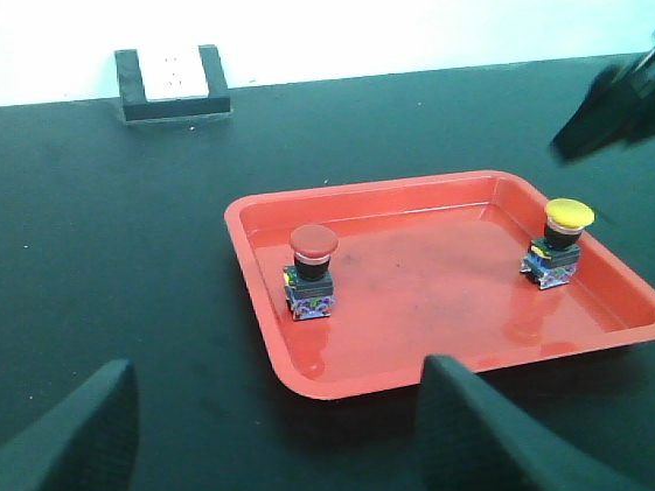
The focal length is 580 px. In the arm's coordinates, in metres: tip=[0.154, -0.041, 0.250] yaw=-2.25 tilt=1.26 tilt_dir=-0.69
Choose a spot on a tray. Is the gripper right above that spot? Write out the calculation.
Tray: at (425, 265)
Going straight down, the gripper lands: below the image
Error right in the image ≈ 0.150 m
Error up in the image ≈ 0.340 m
Image right, in the arm's axes = (cos(yaw), sin(yaw)) = (cos(-2.25), sin(-2.25)) = (-0.628, -0.778)
Image up, in the arm's axes = (-sin(yaw), cos(yaw)) = (0.778, -0.628)
Move = error right × image right + error up × image up = 0.150 × (-0.628, -0.778) + 0.340 × (0.778, -0.628) = (0.170, -0.330) m
New position = tip + move = (0.154, -0.041) + (0.170, -0.330) = (0.324, -0.371) m
Length of the move = √(0.170² + (-0.330)²) = 0.371 m
Lined up (within 0.02 m)? 0.371 ≥ 0.02, so no
